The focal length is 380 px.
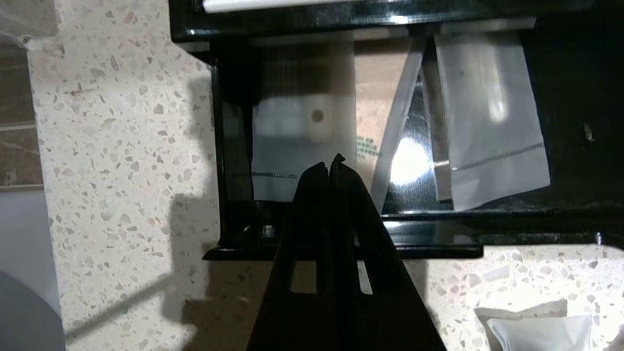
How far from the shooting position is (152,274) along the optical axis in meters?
0.178

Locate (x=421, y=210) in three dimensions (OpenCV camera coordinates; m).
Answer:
(0.044, 0.014, 0.158)

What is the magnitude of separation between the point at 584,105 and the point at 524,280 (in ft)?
0.246

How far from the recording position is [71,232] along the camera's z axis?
0.180 m

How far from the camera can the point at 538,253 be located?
167 millimetres

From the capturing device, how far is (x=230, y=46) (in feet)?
0.369

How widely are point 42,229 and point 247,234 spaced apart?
0.412 m

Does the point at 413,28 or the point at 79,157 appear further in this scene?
the point at 79,157

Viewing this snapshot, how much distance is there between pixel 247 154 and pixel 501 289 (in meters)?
0.124

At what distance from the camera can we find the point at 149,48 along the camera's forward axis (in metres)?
0.174

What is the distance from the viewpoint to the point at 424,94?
6.06 inches

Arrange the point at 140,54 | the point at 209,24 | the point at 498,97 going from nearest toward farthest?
the point at 209,24 < the point at 498,97 < the point at 140,54

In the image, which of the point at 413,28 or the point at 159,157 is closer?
the point at 413,28

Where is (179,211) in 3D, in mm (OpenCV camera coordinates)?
(-62, 17, 176)

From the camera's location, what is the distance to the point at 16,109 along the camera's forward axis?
1.508 ft

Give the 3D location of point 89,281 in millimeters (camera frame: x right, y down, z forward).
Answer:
(-109, 52, 181)

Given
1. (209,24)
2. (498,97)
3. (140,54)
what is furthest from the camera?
(140,54)

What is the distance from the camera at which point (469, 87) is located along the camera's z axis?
5.39 inches

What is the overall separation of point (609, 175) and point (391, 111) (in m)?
0.086

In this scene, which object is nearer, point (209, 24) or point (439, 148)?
point (209, 24)

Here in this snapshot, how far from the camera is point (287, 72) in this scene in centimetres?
14.1

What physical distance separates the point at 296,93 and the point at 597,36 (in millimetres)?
113

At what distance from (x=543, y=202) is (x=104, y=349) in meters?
0.209
